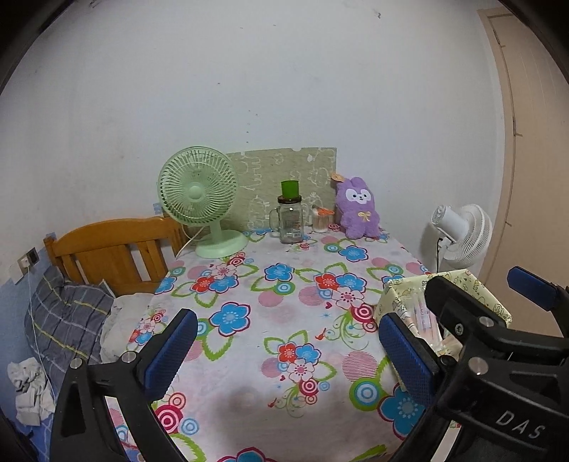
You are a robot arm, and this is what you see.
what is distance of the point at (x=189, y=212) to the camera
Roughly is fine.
The point at (x=189, y=212) has a depth from the camera of 20 inches.

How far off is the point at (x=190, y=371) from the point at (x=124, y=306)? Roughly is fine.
The segment joining the point at (x=124, y=306) and the point at (x=190, y=371) has a length of 18 inches.

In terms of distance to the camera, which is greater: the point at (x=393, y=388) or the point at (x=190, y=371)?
Of the point at (x=393, y=388) and the point at (x=190, y=371), the more remote from the camera is the point at (x=190, y=371).

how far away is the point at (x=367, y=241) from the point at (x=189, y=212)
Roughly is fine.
The direct distance between the point at (x=189, y=212) and the point at (x=367, y=241) works out to 21 inches.

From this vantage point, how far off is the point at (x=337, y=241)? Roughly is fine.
In camera coordinates, the point at (x=337, y=241) has a depth of 26 inches.

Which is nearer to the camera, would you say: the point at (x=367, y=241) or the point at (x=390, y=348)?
Of the point at (x=367, y=241) and the point at (x=390, y=348), nearest the camera position is the point at (x=390, y=348).

